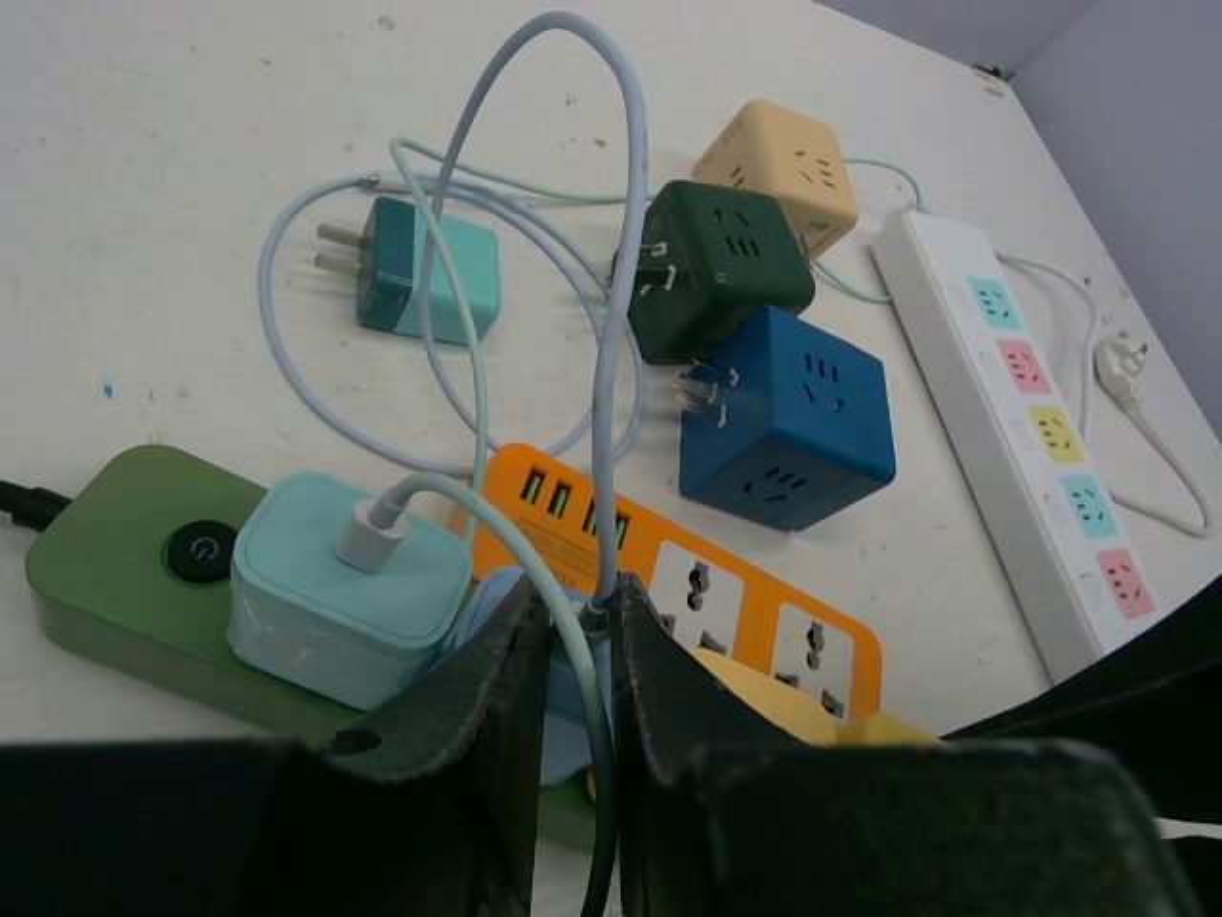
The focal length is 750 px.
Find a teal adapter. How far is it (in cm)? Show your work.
Position in the image: (344, 593)
Endpoints: (233, 546), (452, 636)
Apparent span = sqrt((452 - 233)^2 + (636 - 546)^2) = 237 px
Real span ≈ 4.6 cm
Depth = focal length * real span / apparent span = 750 * 4.6 / 237 = 14.6 cm
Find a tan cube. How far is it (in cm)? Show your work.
Position in the image: (772, 163)
Endpoints: (725, 128), (856, 217)
Apparent span = sqrt((856 - 725)^2 + (217 - 128)^2) = 158 px
Real span ≈ 7.5 cm
Depth = focal length * real span / apparent span = 750 * 7.5 / 158 = 35.6 cm
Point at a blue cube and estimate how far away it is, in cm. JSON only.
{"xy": [783, 421], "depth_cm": 25.4}
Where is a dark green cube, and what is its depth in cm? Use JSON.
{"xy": [715, 268], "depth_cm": 27.7}
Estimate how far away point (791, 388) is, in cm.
26.3
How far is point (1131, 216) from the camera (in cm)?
68.6
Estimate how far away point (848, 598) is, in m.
0.317
